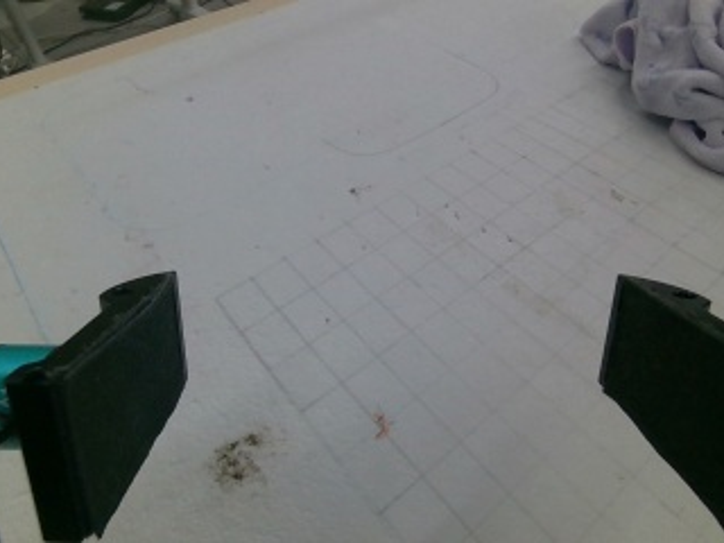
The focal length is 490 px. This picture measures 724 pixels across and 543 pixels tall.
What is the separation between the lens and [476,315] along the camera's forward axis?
0.224 m

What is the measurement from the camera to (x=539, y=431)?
189mm

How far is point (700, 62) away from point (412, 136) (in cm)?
17.9

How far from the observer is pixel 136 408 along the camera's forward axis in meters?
0.077

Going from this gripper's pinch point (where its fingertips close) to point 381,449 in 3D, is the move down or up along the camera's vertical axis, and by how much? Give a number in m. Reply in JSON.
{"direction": "down", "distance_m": 0.059}

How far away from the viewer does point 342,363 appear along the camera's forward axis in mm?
207

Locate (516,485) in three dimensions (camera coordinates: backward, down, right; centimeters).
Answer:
(-17.6, 7.6, 5.5)

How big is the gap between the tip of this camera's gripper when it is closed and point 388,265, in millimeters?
130

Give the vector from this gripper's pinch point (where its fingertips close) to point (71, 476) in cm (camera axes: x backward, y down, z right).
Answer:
(5.2, 1.9, -4.3)

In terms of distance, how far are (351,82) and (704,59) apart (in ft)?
0.725

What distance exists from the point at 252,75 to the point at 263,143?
90 millimetres

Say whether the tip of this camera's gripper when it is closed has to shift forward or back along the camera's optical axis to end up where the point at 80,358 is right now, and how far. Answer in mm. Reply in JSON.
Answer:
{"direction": "back", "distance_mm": 49}

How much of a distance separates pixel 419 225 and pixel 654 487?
151 millimetres

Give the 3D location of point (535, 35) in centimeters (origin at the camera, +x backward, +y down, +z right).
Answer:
(-41.2, -19.7, 14.4)

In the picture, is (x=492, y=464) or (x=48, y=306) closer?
(x=492, y=464)

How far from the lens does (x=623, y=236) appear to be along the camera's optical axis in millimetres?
258

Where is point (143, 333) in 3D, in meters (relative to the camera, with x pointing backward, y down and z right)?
(-0.081, 0.010, -0.037)

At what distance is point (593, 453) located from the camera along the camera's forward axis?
0.184 m

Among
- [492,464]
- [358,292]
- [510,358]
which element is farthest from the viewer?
[358,292]

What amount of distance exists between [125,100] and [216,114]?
72 millimetres

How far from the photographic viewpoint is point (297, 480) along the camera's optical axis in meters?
0.176

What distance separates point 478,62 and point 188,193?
244mm

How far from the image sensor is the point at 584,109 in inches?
13.24

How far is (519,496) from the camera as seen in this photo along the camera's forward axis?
0.569 feet

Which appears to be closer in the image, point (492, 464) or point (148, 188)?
point (492, 464)

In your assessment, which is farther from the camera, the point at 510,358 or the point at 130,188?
the point at 130,188

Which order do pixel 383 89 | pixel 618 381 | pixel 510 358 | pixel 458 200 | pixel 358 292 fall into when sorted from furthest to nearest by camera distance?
pixel 383 89 > pixel 458 200 > pixel 358 292 > pixel 510 358 > pixel 618 381
